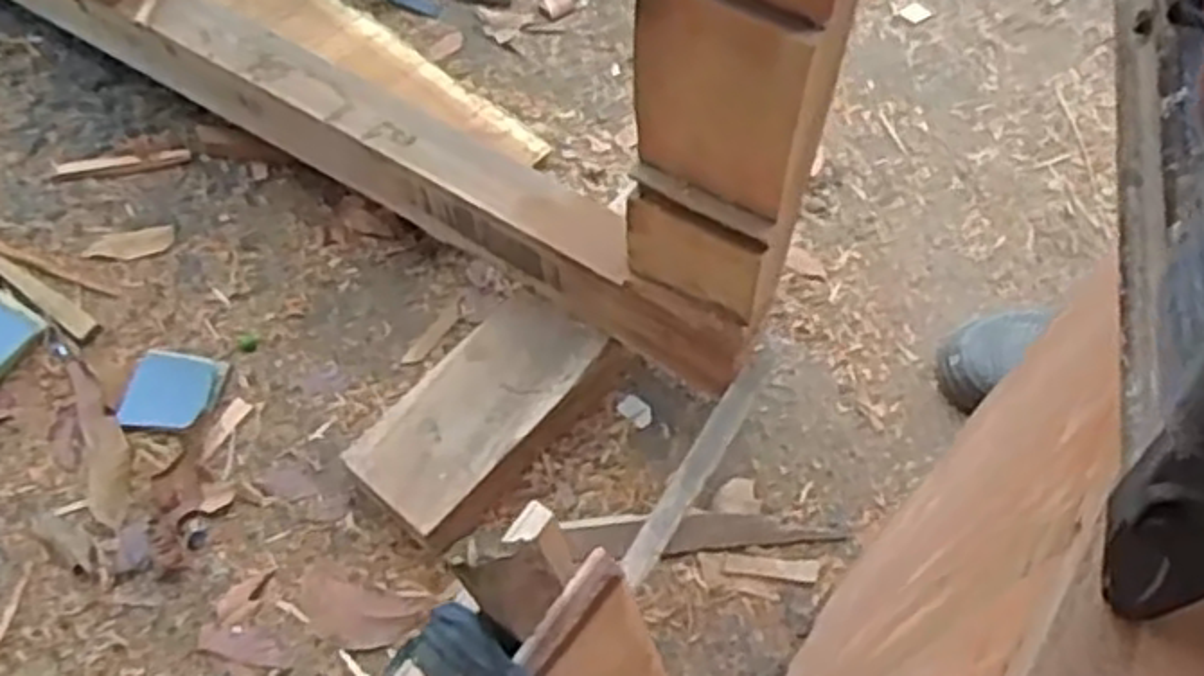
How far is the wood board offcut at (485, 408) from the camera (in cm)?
95.5
